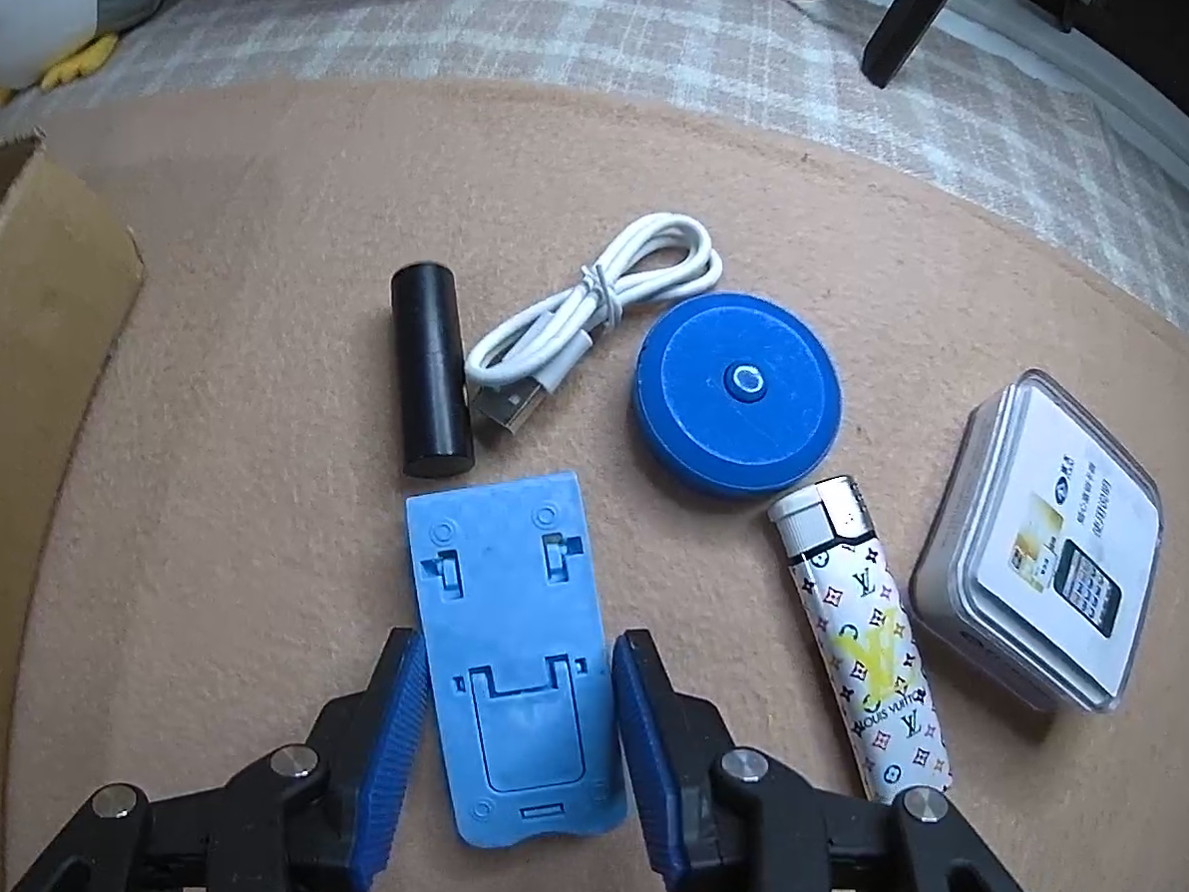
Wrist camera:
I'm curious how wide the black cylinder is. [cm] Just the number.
1.6
